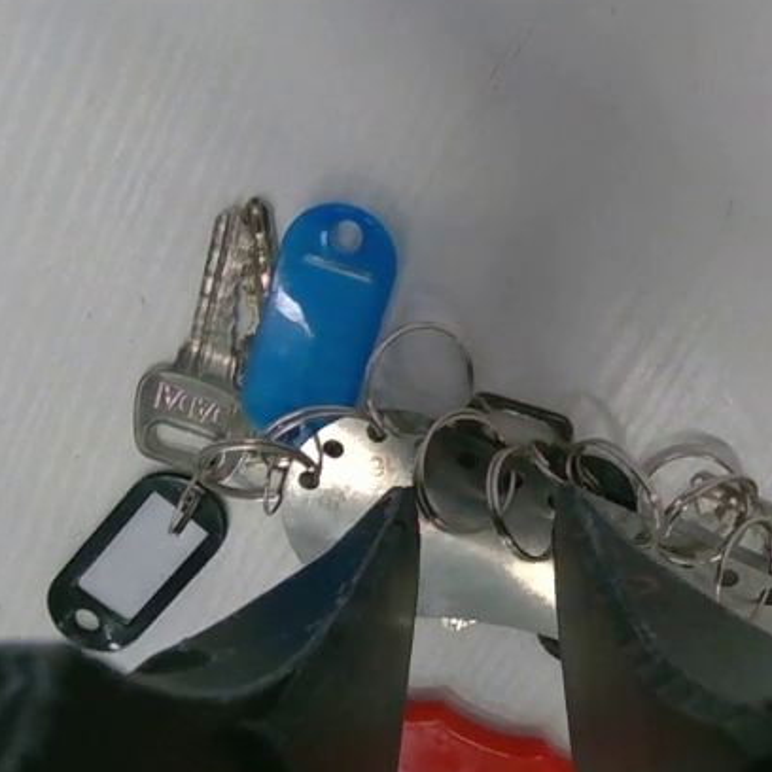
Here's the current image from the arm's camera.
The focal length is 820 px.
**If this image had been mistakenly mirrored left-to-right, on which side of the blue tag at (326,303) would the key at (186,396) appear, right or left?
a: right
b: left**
a

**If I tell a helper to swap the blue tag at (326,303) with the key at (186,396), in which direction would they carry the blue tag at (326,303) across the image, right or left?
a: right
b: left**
b

